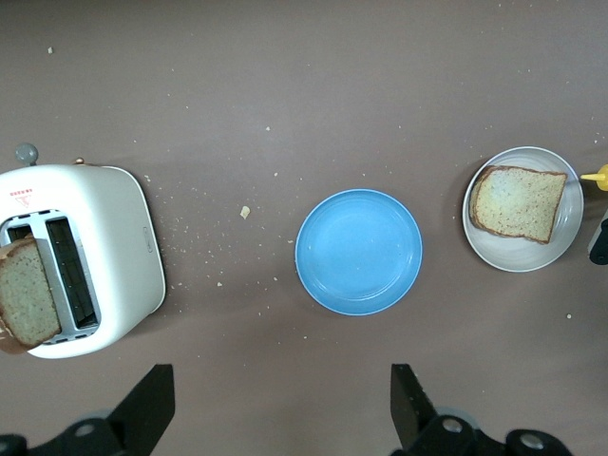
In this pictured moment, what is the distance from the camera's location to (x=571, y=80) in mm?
584

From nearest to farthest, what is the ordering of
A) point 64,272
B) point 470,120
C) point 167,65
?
1. point 64,272
2. point 167,65
3. point 470,120

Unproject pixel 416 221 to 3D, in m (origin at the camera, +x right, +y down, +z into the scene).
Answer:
(0.178, -0.017, 0.597)

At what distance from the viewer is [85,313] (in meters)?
0.453

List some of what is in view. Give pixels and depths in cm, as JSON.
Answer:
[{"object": "white toaster", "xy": [114, 247], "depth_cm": 43.3}, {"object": "blue plate", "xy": [357, 251], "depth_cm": 59.1}, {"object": "beige plate", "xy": [570, 238], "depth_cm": 59.2}]

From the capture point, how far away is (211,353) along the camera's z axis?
0.602 m

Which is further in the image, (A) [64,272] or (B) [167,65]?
(B) [167,65]

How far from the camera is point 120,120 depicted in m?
0.550

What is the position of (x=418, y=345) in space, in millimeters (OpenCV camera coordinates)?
(189, 191, 621)

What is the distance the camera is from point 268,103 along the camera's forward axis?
22.04 inches

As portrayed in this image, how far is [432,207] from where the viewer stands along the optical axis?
59.6 centimetres

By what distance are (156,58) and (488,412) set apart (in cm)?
80.0

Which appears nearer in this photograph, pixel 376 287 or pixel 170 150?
pixel 170 150

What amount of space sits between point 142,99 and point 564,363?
825mm

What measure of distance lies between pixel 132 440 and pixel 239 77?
1.747 feet

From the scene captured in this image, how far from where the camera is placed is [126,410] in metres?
0.115

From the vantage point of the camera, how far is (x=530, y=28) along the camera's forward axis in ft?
1.873

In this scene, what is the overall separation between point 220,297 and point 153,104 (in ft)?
1.028
